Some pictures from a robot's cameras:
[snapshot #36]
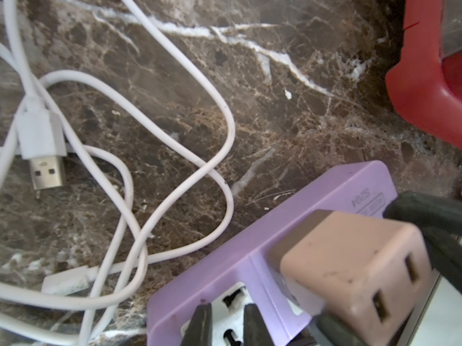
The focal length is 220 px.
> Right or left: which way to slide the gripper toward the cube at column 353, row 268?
right
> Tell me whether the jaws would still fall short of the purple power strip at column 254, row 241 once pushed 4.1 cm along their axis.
no
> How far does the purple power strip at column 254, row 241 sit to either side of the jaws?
right: 1.5 cm
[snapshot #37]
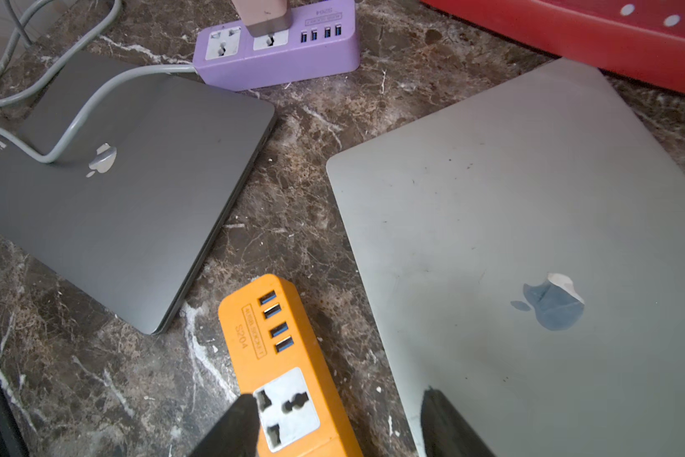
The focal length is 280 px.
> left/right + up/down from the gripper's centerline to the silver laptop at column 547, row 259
right: 13.0 cm / up: 0.2 cm
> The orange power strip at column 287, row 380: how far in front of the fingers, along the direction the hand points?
5.6 cm
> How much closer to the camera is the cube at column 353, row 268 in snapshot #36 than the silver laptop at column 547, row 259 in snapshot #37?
10.8 cm
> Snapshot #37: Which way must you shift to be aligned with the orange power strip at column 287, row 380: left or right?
left
